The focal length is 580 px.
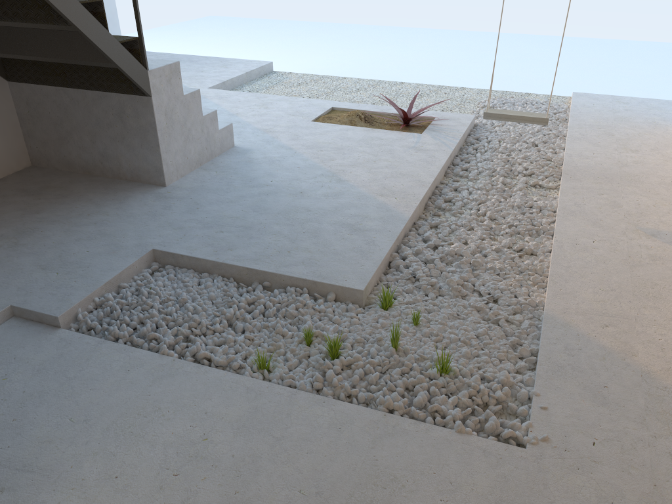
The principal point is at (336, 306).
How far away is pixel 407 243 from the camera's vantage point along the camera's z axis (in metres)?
3.39

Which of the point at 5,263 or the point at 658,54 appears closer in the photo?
the point at 5,263

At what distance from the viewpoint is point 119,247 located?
10.3 feet

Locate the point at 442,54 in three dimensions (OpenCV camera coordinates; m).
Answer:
(2.26, -5.35, 12.27)

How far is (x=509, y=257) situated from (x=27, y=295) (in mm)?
2488

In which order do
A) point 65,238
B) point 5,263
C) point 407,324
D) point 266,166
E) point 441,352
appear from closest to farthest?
point 441,352
point 407,324
point 5,263
point 65,238
point 266,166

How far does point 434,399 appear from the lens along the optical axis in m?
2.24

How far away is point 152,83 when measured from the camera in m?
3.53

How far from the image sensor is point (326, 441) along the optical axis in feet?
6.68

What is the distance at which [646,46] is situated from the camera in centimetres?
1322

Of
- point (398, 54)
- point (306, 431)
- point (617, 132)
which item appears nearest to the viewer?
point (306, 431)

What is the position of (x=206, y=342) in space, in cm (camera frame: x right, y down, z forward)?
(-57, 16, 256)

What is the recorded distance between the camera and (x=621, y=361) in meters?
2.43

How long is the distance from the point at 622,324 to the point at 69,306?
2531 millimetres

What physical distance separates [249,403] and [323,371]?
0.36 metres

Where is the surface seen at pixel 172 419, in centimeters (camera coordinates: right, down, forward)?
(-60, 41, 212)

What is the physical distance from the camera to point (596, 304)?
9.18 feet

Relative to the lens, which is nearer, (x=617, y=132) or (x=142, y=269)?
(x=142, y=269)

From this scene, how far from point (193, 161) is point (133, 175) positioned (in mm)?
435

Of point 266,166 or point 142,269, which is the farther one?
point 266,166

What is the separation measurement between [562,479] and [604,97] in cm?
565

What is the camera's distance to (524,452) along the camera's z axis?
6.56ft

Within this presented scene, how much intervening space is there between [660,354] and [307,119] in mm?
3741
